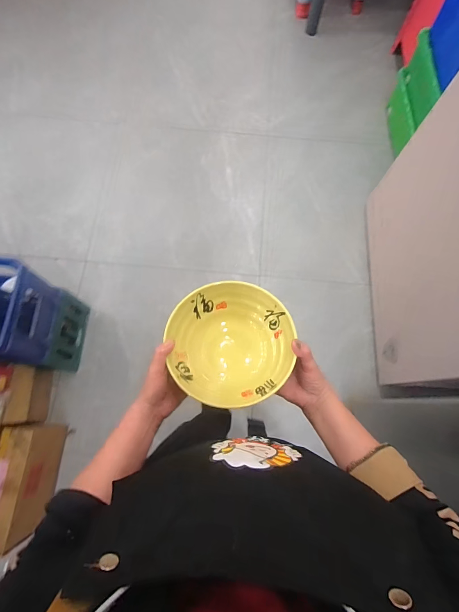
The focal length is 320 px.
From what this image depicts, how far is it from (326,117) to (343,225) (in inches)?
25.86

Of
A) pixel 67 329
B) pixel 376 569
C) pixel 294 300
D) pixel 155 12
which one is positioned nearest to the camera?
pixel 376 569

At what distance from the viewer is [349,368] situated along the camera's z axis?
1.332 metres

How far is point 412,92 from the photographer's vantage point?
4.974 ft

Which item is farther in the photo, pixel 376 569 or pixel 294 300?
pixel 294 300

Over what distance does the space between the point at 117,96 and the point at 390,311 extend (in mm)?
1765

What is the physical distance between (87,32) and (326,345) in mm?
2199

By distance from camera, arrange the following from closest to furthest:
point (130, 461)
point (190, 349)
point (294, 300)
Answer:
point (130, 461), point (190, 349), point (294, 300)

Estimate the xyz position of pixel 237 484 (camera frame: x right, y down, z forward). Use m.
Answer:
(0.006, 0.152, 0.272)

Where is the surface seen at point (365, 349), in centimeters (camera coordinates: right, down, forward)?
(57.4, 18.4, 134.6)

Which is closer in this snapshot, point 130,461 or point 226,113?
point 130,461

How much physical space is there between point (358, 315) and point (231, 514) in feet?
4.096

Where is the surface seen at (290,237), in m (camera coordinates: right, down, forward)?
(0.289, -0.322, 1.507)

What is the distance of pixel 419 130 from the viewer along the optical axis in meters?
1.143

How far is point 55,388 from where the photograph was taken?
1.284 meters

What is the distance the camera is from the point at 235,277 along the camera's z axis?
1447mm

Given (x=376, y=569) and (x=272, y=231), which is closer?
(x=376, y=569)

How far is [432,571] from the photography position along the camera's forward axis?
0.674 ft

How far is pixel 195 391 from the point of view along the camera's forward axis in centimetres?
47.9

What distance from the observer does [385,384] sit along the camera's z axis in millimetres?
1257

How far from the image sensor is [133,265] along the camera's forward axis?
4.714 ft

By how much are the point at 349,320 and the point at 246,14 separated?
196.1 cm

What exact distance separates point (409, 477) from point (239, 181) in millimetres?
1442
